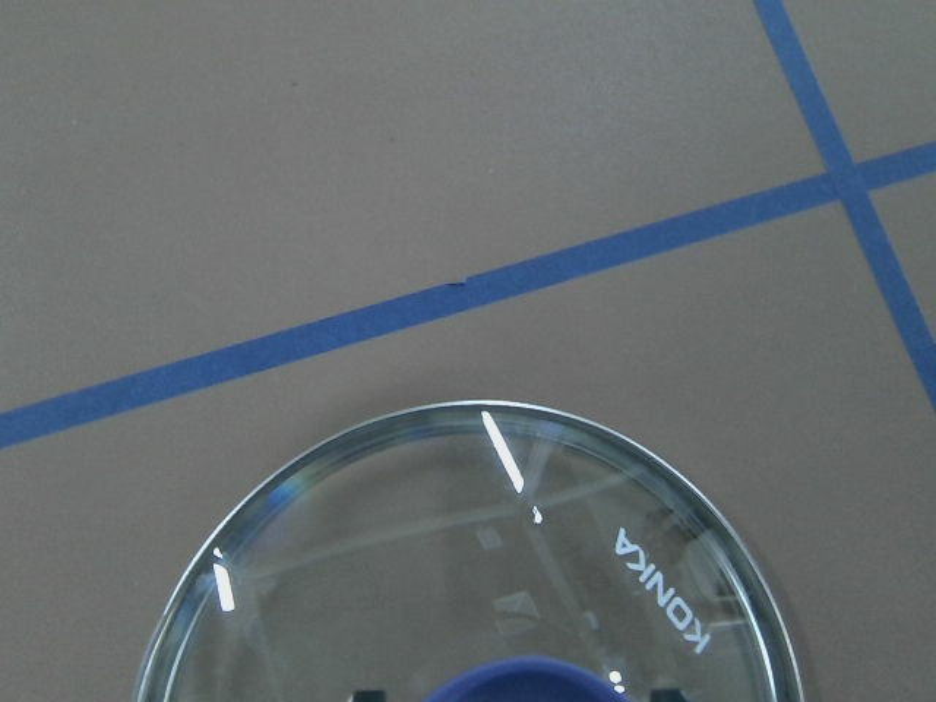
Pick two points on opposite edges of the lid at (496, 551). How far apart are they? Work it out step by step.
Physical size ~ 15.9 cm
Edges: (199, 551), (749, 551)
Size in the image = 749 - 199 = 550 px
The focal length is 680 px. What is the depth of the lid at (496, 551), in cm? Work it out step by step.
Distance = focal length * physical size / size in the image = 680 * 15.9 / 550 = 19.7 cm
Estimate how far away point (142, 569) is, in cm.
19.1
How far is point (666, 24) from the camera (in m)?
0.23
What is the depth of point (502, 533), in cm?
19.8
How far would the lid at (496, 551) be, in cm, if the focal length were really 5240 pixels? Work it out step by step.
Distance = focal length * physical size / size in the image = 5240 * 15.9 / 550 = 151.5 cm
